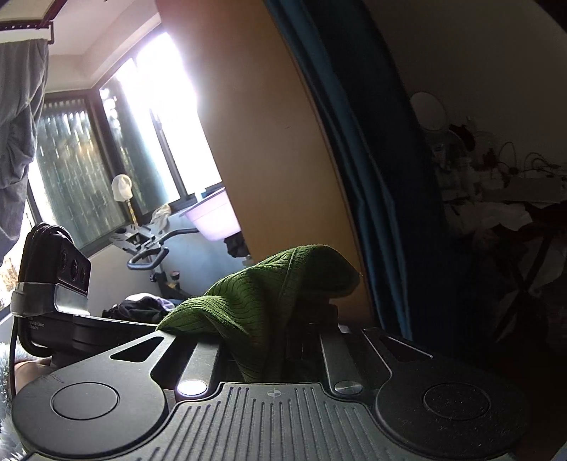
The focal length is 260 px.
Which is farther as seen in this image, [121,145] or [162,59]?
[121,145]

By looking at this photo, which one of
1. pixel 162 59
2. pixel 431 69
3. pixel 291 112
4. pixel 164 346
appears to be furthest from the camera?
pixel 162 59

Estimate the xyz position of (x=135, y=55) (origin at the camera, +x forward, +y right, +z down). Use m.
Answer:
(1.445, -1.048, -1.469)

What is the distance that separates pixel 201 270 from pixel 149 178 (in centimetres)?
86.5

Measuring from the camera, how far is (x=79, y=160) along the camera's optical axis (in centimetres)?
151.4

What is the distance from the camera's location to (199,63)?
63.7cm

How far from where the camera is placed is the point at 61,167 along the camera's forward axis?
54.31 inches

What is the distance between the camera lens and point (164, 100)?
1562 mm

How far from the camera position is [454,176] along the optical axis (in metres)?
0.896

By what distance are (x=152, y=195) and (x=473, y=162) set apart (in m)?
2.046

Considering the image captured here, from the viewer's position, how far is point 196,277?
1.593 metres

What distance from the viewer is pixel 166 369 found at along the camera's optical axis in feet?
0.216

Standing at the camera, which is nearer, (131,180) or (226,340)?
(226,340)

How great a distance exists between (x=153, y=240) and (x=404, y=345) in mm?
1542

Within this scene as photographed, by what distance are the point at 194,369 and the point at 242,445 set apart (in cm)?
2.9

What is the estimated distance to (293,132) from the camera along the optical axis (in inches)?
24.90

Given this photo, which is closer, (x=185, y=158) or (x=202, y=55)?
(x=202, y=55)

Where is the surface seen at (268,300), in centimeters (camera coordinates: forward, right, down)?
(9.7, -0.1, 2.0)

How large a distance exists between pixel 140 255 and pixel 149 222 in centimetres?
43.1

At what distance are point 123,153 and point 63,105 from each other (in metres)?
0.719

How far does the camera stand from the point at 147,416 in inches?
1.69

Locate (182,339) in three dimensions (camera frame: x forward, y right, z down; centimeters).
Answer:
(8.1, -2.9, 3.1)

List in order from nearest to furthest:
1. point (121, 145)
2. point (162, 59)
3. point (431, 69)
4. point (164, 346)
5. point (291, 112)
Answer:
point (164, 346) < point (291, 112) < point (431, 69) < point (162, 59) < point (121, 145)
